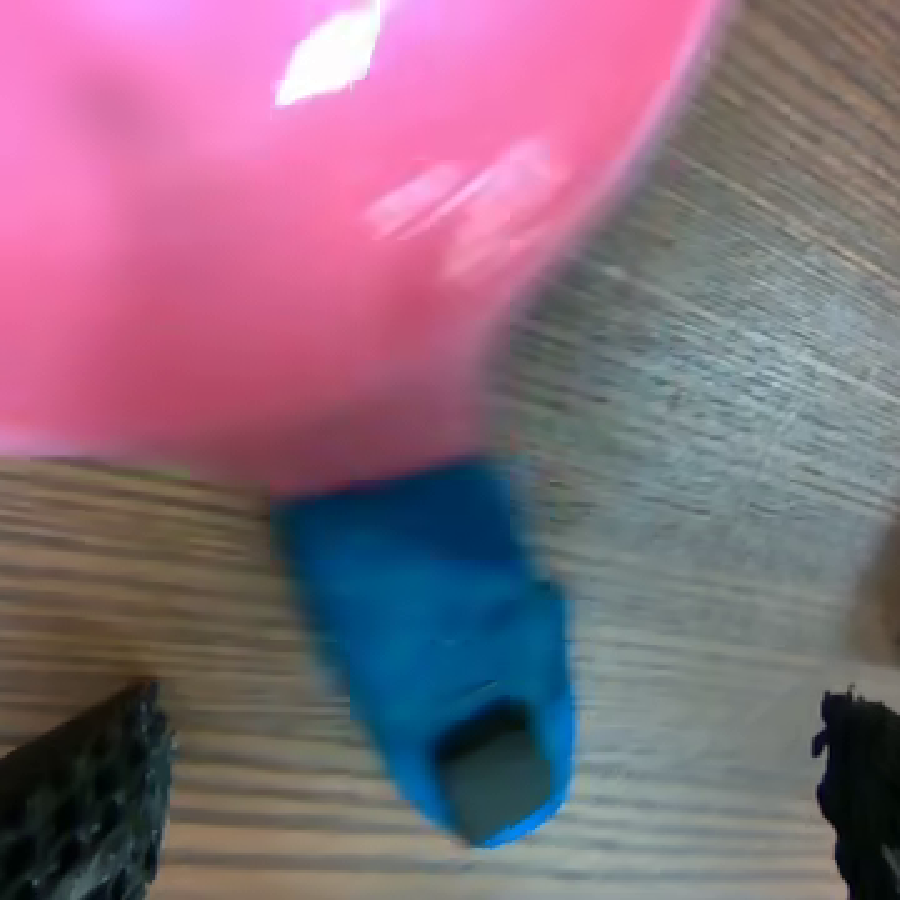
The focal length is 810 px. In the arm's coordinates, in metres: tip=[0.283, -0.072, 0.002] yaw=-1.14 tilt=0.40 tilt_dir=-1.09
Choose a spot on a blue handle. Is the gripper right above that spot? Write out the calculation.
Blue handle: pixel (438, 661)
Where the gripper would land: (493, 719)
Offset right in the image ≈ -0.006 m
Offset up in the image ≈ 0.008 m
Image right, in the arm's axes = (cos(yaw), sin(yaw)) = (cos(-1.14), sin(-1.14)) = (0.418, -0.909)
Image up, in the arm's axes = (-sin(yaw), cos(yaw)) = (0.909, 0.418)
Move = offset right × image right + offset up × image up = -0.006 × (0.418, -0.909) + 0.008 × (0.909, 0.418) = (0.005, 0.009) m
New position = tip + move = (0.283, -0.072) + (0.005, 0.009) = (0.288, -0.063) m
Length of the move = √(0.005² + 0.009²) = 0.010 m
Lined up (within 0.02 m)? 0.010 < 0.02, so yes
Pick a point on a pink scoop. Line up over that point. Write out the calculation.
Pink scoop: pixel (163, 201)
Where the gripper would land: (493, 719)
Offset right in the image ≈ -0.027 m
Offset up in the image ≈ 0.060 m
Image right, in the arm's axes = (cos(yaw), sin(yaw)) = (cos(-1.14), sin(-1.14)) = (0.418, -0.909)
Image up, in the arm's axes = (-sin(yaw), cos(yaw)) = (0.909, 0.418)
Move = offset right × image right + offset up × image up = -0.027 × (0.418, -0.909) + 0.060 × (0.909, 0.418) = (0.043, 0.050) m
New position = tip + move = (0.283, -0.072) + (0.043, 0.050) = (0.326, -0.022) m
Length of the move = √(0.043² + 0.050²) = 0.066 m
Lined up already (within 0.02 m)? 0.066 ≥ 0.02, so no
